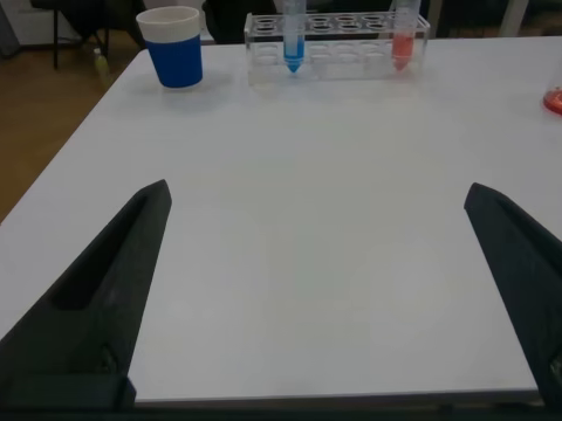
[request] Checking: how far is point (379, 226) from my camera right now? Roughly is fine.
[reply] Approximately 314 millimeters.
[request] What's the depth to point (41, 340)? Roughly is fine.
[reply] Approximately 78 millimeters.
[request] I'd like the distance from the camera to point (499, 23). Roughly is fine.
[reply] Approximately 2953 millimeters.
[request] Is point (66, 126) less than 940 millimeters from the camera?
[reply] No.
[request] What depth does the camera see point (540, 170) at? Roughly is fine.
[reply] Approximately 361 millimeters.
[request] I'd like to know the distance between point (66, 126) and point (41, 340). Roughly is fine.
[reply] Approximately 2172 millimeters.
[request] Answer this for the image: point (4, 329) closer to the camera than point (501, 392)?
[reply] No.
[request] Next, the distance between point (379, 226) and point (499, 23). Roughly is fine.
[reply] Approximately 3463 millimeters.
